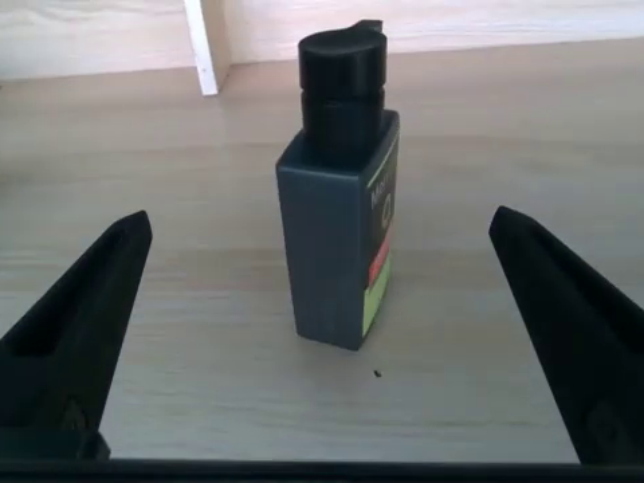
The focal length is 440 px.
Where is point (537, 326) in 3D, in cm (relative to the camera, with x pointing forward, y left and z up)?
(10.2, -4.8, -1.9)

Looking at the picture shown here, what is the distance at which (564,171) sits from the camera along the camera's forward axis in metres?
0.32

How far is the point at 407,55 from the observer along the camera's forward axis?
0.49m

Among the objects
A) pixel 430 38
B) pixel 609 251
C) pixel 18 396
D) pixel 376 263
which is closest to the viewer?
pixel 18 396

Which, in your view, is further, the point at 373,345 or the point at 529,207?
the point at 529,207

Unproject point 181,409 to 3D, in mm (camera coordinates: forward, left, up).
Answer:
(197, 64, -78)

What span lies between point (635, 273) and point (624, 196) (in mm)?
73

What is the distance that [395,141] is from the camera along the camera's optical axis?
0.19 m

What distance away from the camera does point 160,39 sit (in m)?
0.52

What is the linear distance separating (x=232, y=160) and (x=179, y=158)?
0.159 feet

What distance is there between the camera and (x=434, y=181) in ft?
1.03

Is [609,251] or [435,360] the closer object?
[435,360]

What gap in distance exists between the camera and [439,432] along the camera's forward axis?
0.18m

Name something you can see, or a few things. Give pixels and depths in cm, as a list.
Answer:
- table [537, 121]: 36.9 cm
- grey bottle [333, 255]: 18.2 cm

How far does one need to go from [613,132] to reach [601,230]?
4.86 inches

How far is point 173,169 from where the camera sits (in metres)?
0.35

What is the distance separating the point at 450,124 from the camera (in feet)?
1.22

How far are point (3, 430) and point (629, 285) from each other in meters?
0.27
